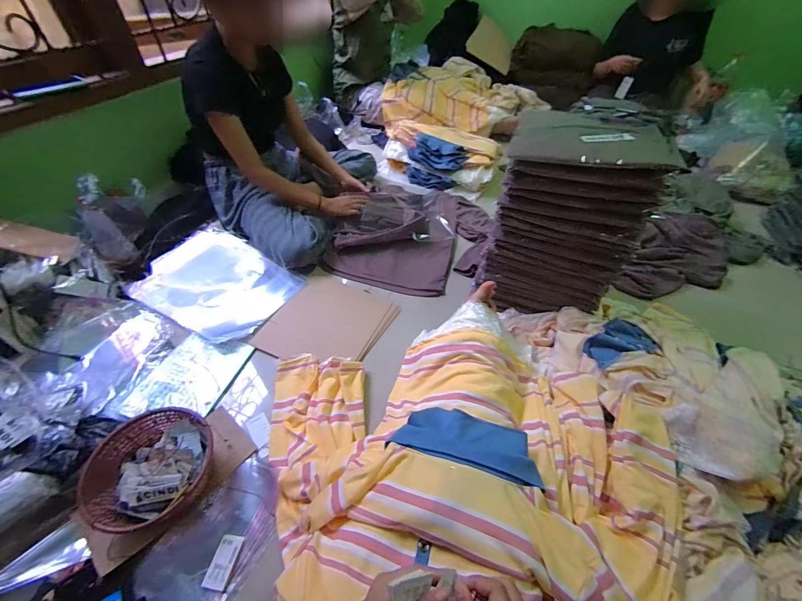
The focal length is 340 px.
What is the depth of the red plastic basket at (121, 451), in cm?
59.3
